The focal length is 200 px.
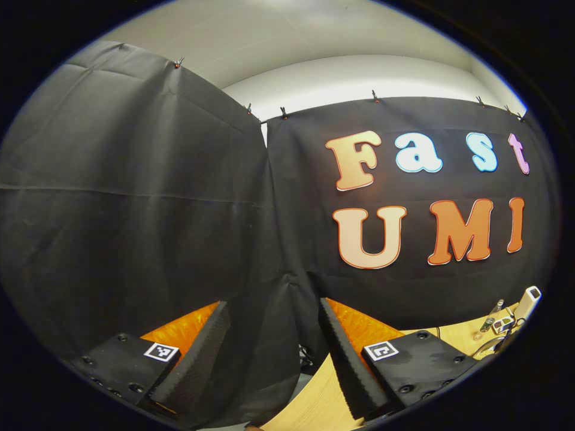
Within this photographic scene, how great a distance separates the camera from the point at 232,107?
0.79 m

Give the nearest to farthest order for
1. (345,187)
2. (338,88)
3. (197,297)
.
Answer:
1. (197,297)
2. (345,187)
3. (338,88)

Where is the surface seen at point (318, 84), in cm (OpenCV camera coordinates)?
(47.3, -203.9, 203.8)

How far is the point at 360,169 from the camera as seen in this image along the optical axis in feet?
2.77

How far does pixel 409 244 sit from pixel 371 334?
2.590 feet

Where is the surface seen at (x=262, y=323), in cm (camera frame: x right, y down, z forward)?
(-10.5, 55.5, 73.4)

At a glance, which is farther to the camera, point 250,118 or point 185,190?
point 250,118

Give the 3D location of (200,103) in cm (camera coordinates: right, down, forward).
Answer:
(-32.3, -49.3, 56.4)

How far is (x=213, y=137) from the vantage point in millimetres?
638

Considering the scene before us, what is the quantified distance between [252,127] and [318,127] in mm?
373

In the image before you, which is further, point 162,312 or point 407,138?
point 407,138

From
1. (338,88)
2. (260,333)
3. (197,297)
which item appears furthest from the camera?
(338,88)

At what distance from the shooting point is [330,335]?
9.7 cm

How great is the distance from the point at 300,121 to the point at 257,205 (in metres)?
0.65

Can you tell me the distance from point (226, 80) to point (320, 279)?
151.87 inches

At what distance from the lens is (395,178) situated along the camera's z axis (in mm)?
759

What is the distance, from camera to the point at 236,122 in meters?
0.81

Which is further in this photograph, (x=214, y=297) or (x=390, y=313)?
(x=390, y=313)

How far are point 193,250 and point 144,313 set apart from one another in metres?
0.25

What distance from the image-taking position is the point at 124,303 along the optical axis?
0.836 ft

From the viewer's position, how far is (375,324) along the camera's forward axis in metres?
0.09

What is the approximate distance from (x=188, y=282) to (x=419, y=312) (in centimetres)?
97.8

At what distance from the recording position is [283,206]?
101.3 cm
